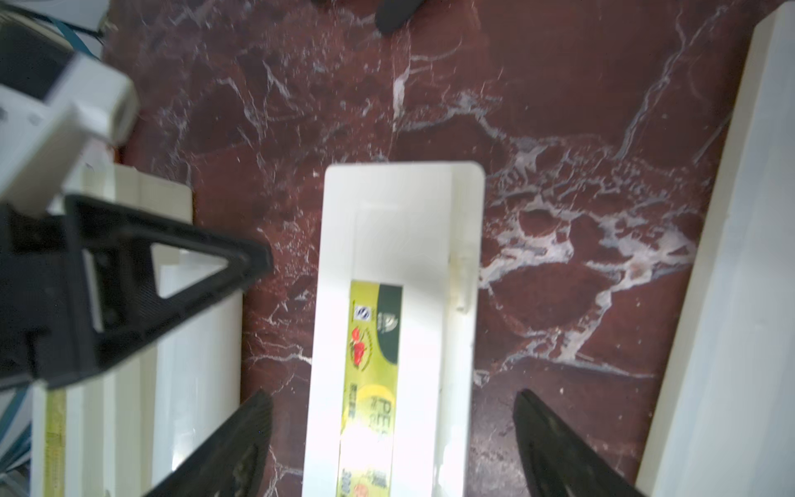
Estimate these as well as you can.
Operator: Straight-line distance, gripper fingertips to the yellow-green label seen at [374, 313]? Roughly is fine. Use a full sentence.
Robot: The straight-line distance between the gripper tips and the yellow-green label seen at [374, 313] is 6 cm.
